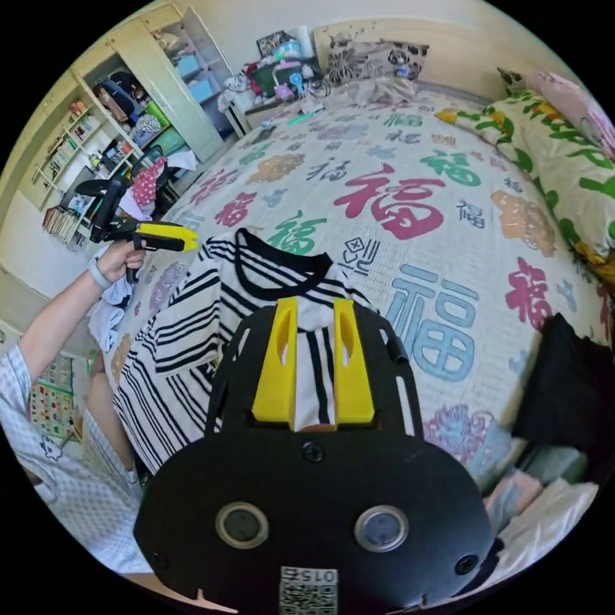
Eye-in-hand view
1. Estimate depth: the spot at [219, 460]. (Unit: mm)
42
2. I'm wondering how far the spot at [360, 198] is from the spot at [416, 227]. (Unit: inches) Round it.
5
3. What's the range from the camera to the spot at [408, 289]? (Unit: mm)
233
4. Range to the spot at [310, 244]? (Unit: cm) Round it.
31
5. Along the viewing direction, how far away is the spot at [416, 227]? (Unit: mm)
258
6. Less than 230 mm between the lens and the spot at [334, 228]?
No.
